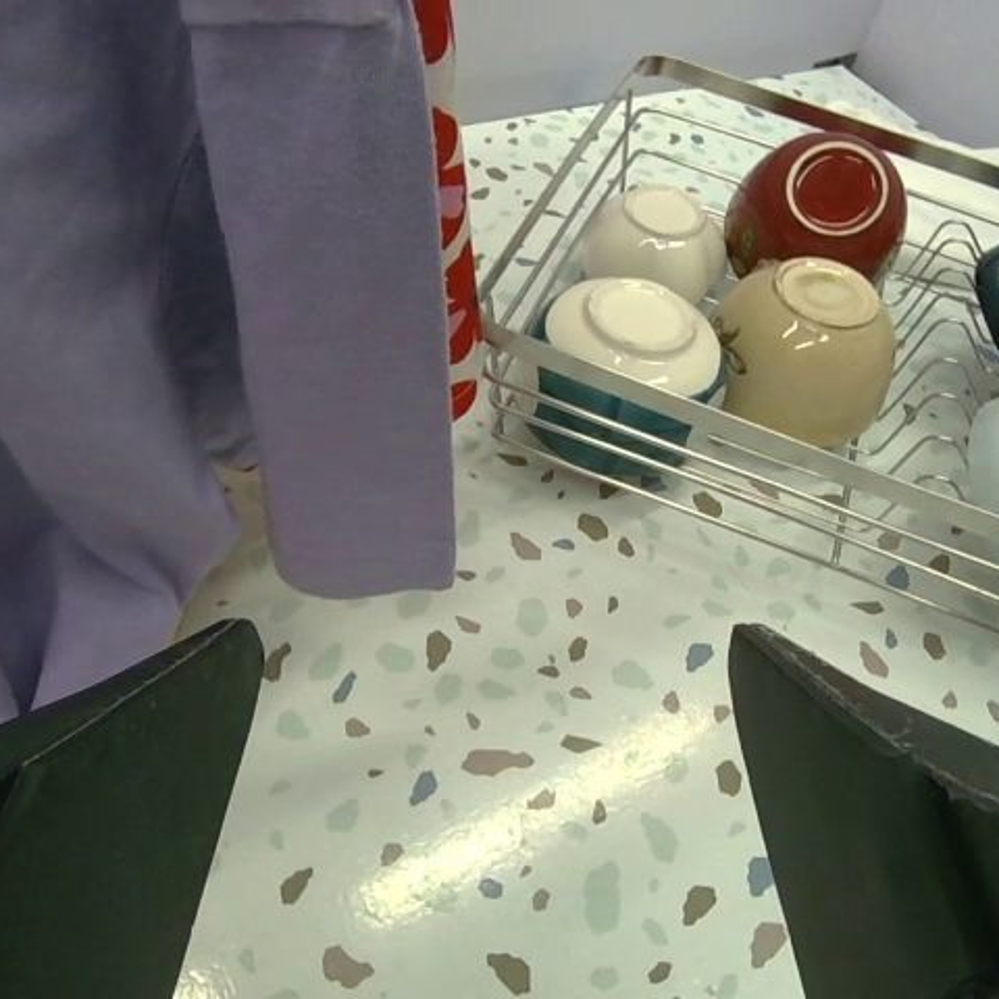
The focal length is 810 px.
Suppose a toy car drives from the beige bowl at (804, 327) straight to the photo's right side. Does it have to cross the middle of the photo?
no
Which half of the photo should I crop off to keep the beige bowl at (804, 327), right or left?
left
